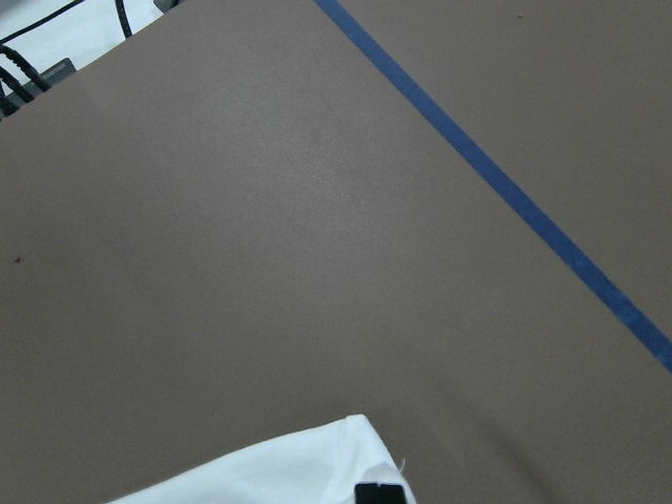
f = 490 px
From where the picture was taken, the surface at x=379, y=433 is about 21 cm away.
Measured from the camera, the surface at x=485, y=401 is 21 cm away.
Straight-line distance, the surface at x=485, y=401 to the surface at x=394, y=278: 7 cm.
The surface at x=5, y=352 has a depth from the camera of 23 cm.
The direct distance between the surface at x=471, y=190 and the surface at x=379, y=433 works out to 12 cm.
